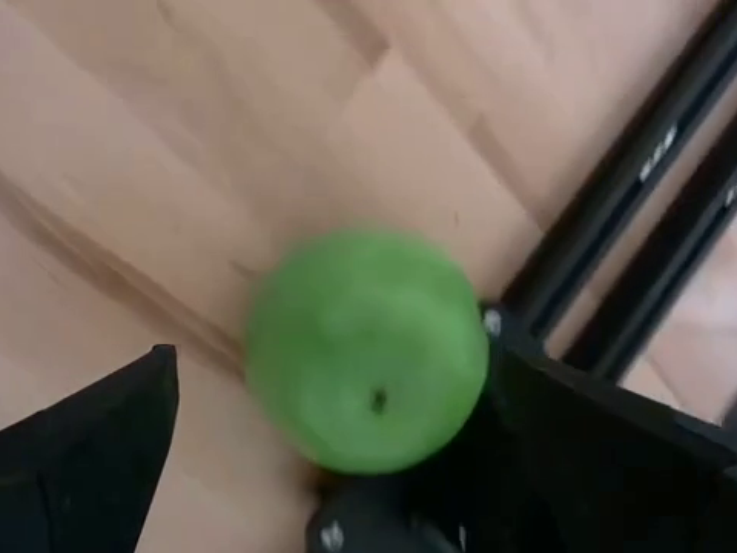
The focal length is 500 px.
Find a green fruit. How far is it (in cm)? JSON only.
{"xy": [367, 343], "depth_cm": 15.3}
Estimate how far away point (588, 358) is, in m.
0.248
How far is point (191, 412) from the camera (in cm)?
19.5
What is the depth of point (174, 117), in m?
0.181
